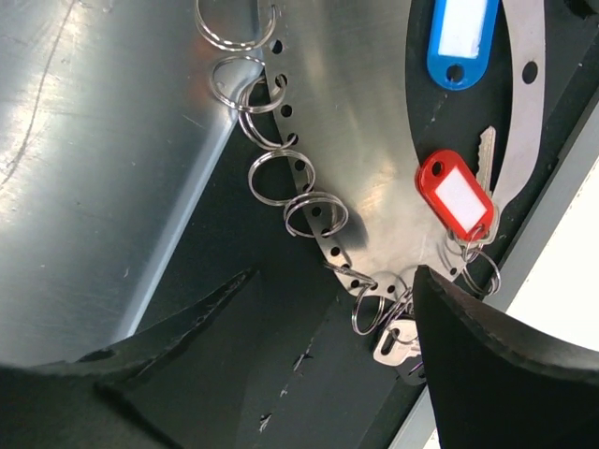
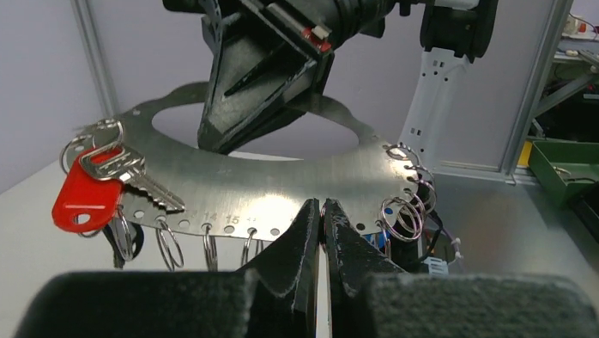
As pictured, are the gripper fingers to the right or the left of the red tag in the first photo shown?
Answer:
left
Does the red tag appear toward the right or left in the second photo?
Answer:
left
